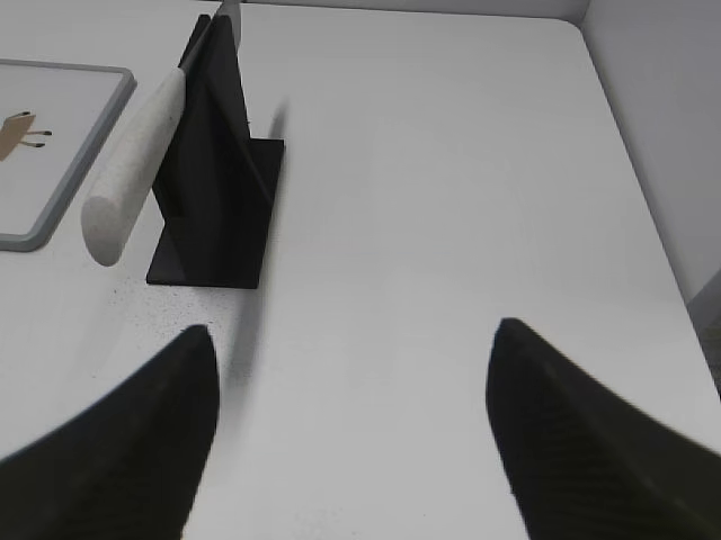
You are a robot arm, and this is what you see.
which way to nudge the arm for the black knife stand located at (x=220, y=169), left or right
Left.
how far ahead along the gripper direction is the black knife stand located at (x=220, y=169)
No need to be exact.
28 centimetres.
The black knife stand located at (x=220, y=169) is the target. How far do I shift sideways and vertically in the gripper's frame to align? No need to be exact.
Left by 9 centimetres and down by 4 centimetres.
